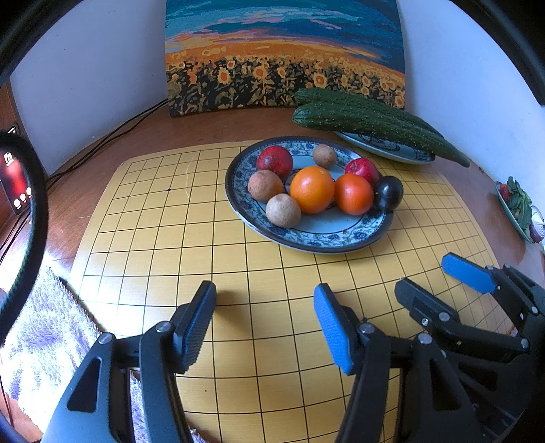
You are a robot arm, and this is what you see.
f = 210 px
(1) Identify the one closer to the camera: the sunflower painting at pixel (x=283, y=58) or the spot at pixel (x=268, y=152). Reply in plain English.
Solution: In this photo, of the sunflower painting at pixel (x=283, y=58) and the spot at pixel (x=268, y=152), the one closer to the camera is the spot at pixel (x=268, y=152).
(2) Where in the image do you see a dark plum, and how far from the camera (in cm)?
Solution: (x=388, y=193), 13.6 centimetres
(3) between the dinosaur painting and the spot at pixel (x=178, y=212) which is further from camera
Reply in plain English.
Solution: I can't answer that: there isn't a dinosaur painting in the photo.
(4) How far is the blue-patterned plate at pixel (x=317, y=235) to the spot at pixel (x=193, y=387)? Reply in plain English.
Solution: The blue-patterned plate at pixel (x=317, y=235) and the spot at pixel (x=193, y=387) sit about 12.9 centimetres from each other.
